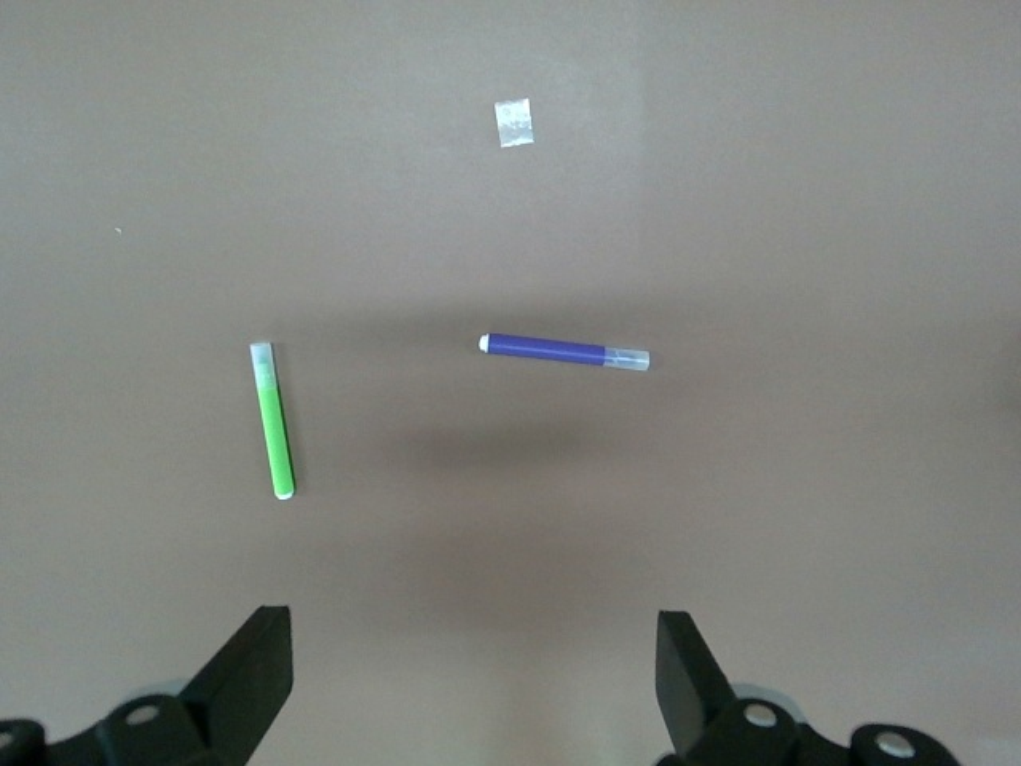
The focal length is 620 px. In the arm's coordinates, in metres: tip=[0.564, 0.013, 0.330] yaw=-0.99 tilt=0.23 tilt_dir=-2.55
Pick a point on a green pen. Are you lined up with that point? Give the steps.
Green pen: at (281, 474)
Going straight down, the gripper lands at: (500, 333)
Offset right in the picture ~ -0.184 m
Offset up in the picture ~ -0.113 m
Picture right, in the arm's axes = (cos(yaw), sin(yaw)) = (cos(-0.99), sin(-0.99)) = (0.549, -0.836)
Picture up, in the arm's axes = (-sin(yaw), cos(yaw)) = (0.836, 0.549)
Move = offset right * picture right + offset up * picture up = -0.184 * (0.549, -0.836) + (-0.113) * (0.836, 0.549) = (-0.195, 0.092) m
Target = tip + move = (0.564, 0.013) + (-0.195, 0.092) = (0.369, 0.105) m
Length of the move = sqrt((-0.195)**2 + 0.092**2) = 0.216 m
Lined up (within 0.02 m)? 0.216 >= 0.02, so no
